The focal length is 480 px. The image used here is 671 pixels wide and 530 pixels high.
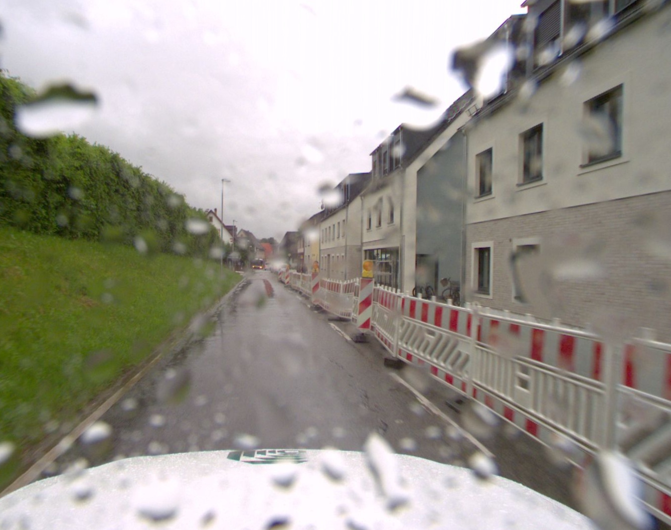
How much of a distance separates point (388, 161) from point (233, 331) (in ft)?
61.7

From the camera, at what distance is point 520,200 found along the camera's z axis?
13285 millimetres

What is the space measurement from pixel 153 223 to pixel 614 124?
20.8m

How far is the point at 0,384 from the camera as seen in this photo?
405 centimetres

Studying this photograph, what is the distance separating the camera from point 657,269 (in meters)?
8.99

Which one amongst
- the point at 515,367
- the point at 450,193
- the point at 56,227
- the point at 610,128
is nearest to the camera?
the point at 515,367

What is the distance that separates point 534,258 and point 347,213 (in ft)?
82.9

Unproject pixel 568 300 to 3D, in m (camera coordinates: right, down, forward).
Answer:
(4.83, 0.75, 11.30)

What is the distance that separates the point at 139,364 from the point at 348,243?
101 feet

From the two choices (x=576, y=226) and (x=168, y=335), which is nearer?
(x=168, y=335)

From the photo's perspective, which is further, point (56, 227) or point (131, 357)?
point (56, 227)

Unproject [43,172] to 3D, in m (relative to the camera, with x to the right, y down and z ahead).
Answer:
(-8.01, -2.51, 12.09)

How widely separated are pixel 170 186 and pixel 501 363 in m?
26.0

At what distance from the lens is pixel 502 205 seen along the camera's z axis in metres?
14.2

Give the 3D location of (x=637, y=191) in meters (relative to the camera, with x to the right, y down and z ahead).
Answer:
(5.15, -1.27, 9.44)

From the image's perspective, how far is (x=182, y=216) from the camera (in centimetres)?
3232

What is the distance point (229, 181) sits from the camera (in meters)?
37.0

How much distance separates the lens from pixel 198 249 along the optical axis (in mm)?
44222

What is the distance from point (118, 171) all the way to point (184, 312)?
907cm

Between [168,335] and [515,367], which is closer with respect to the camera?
[515,367]

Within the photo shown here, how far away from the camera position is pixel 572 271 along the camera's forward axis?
11161 millimetres

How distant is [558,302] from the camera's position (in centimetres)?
1165

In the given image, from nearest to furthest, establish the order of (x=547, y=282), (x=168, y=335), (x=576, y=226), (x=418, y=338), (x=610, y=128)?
(x=418, y=338) → (x=168, y=335) → (x=610, y=128) → (x=576, y=226) → (x=547, y=282)
